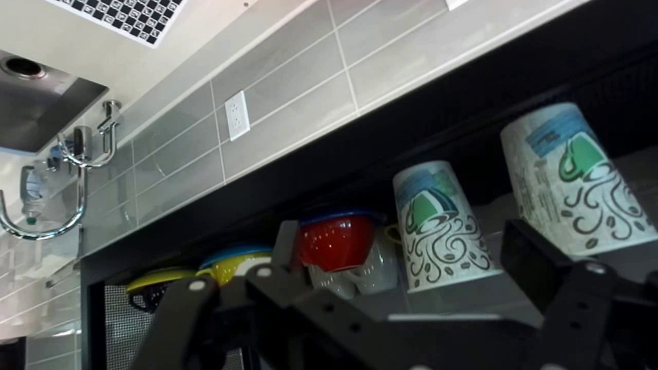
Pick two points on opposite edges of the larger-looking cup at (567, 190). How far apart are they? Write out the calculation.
Physical size ≈ 11.2 cm
Edge pixels: (520, 118), (607, 251)
Size in pixels = √((607 − 520)² + (251 − 118)²) = 159 px
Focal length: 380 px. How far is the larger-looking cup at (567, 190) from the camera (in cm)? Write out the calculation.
Distance from the camera = focal length × physical size / size in pixels = 380 × 11.2 / 159 = 26.8 cm
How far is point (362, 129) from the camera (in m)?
0.337
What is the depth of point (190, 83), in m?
1.029
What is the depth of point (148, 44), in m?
0.934
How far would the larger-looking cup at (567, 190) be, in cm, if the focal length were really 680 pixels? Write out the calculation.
Distance from the camera = focal length × physical size / size in pixels = 680 × 11.2 / 159 = 47.9 cm
